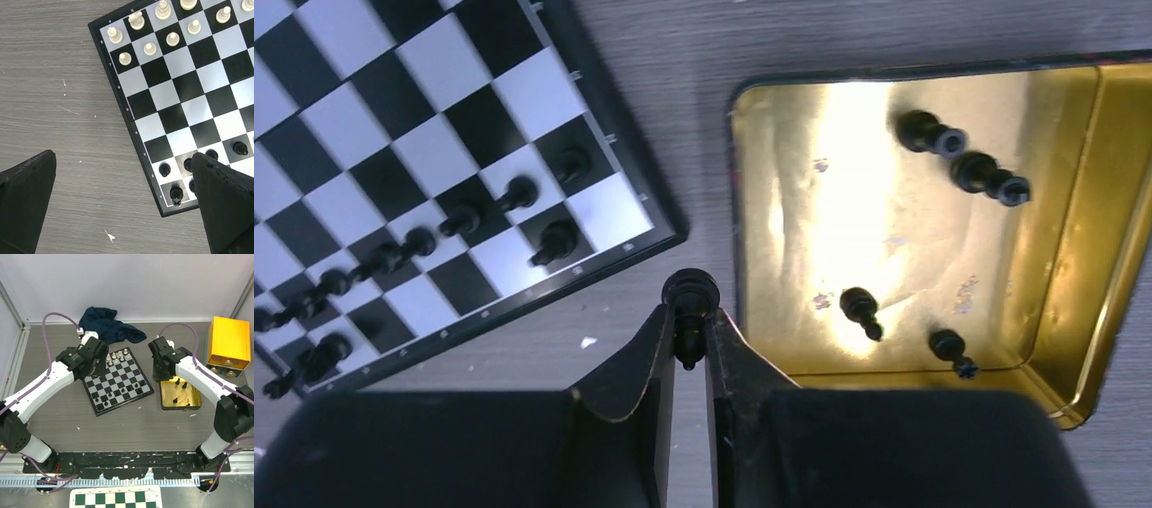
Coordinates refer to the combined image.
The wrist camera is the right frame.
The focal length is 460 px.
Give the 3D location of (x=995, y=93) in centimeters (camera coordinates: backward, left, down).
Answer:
(-21.0, -13.8, -7.7)

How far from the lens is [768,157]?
0.229 metres

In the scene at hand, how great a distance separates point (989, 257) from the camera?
0.242m

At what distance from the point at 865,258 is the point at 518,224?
18.5 centimetres

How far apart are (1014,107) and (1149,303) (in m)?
0.143

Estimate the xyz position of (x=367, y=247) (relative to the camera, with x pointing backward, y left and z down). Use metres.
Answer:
(-0.247, 0.179, -0.007)

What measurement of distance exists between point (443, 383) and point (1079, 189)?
0.384m

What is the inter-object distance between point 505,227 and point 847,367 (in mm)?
209

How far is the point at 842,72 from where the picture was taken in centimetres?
21.1

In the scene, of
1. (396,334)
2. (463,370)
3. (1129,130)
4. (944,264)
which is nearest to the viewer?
(1129,130)

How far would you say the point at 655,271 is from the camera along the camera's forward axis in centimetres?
26.1

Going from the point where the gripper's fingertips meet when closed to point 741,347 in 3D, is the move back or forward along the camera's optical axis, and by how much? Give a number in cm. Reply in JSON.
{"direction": "back", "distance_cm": 4.5}

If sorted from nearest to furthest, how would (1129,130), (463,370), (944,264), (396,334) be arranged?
(1129,130) < (944,264) < (396,334) < (463,370)

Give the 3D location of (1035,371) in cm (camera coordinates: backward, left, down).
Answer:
(-25.5, -19.0, 6.3)

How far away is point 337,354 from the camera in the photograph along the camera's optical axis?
266 mm

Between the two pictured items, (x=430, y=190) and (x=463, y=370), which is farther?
(x=463, y=370)

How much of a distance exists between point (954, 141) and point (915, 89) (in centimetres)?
4.0

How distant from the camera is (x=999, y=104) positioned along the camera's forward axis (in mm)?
212

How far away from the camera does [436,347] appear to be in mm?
271

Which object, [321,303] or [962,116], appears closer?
[962,116]

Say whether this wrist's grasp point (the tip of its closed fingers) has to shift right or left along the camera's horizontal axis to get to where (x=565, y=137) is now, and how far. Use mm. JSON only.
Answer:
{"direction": "left", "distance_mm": 60}

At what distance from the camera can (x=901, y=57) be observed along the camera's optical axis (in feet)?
0.693

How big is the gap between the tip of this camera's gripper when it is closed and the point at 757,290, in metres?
0.114

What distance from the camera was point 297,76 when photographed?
0.214m

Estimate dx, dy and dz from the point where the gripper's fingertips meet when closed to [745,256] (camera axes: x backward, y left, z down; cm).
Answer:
(-10.1, -2.9, -2.0)

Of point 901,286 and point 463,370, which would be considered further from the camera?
point 463,370

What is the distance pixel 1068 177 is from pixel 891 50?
0.359 feet
